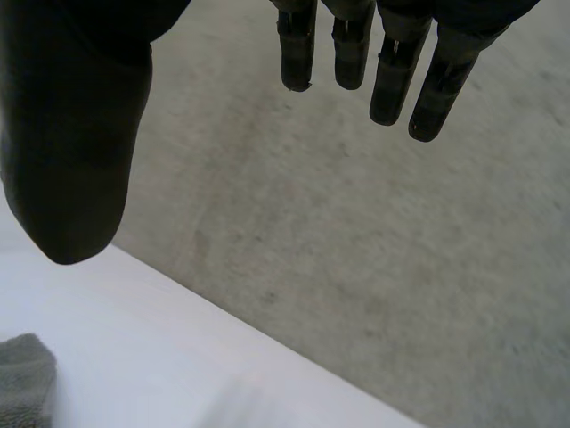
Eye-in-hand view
Say the depth of the surface at (x=262, y=397). About 20.4 inches.
From where this photo was taken, how far away is the surface at (x=546, y=371)? About 24.0 inches.
How far away from the viewer does the surface at (x=478, y=90) sit? About 24.1 inches.
Compute the depth of the surface at (x=131, y=271) in camera coordinates. About 27.4 inches.
